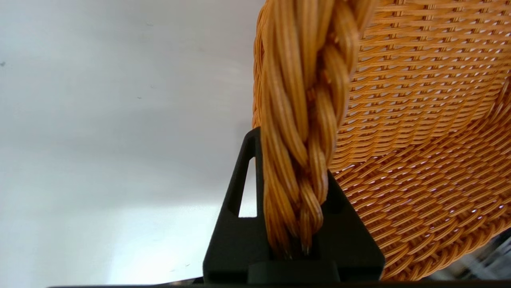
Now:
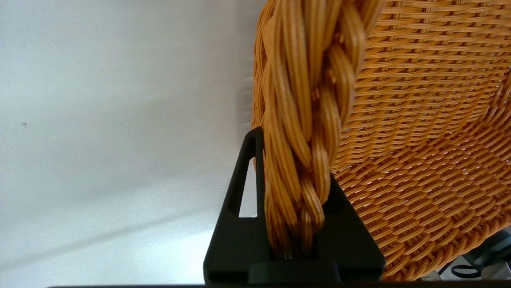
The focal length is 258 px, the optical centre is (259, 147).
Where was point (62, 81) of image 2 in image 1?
[232, 34]
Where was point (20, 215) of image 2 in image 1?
[138, 125]
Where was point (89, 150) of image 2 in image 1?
[213, 90]
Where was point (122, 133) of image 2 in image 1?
[239, 86]
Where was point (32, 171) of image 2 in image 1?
[172, 90]
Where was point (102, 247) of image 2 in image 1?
[165, 182]
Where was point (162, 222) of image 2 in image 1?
[217, 175]
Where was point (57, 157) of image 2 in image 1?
[192, 86]
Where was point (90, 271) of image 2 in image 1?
[141, 203]
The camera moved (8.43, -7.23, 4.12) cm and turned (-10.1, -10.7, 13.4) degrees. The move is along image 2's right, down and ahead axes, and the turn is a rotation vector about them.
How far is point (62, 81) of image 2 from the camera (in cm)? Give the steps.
Match in image 1: (232, 34)
Lens distortion: small
With the camera's turn undone = (232, 34) rotated by (10.1, 10.7, -13.4) degrees = (246, -18)
Disparity in x = 246 - 62 = 184 px
Pixels from centre = 246 - 259 = -13 px
Depth = (focal length * move right - pixels from centre * move ahead) / disparity = (258 * 8.43 - (-13) * 4.12) / 184 = (2174.94 - (-53.56)) / 184 = 2228.5 / 184 = 12.1 cm
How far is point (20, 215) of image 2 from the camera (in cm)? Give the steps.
Match in image 1: (138, 125)
Lens distortion: small
With the camera's turn undone = (138, 125) rotated by (10.1, 10.7, -13.4) degrees = (184, 104)
Disparity in x = 184 - 20 = 164 px
Pixels from centre = 184 - 259 = -75 px
Depth = (focal length * move right - pixels from centre * move ahead) / disparity = (258 * 8.43 - (-75) * 4.12) / 164 = (2174.94 - (-309)) / 164 = 2483.94 / 164 = 15.1 cm
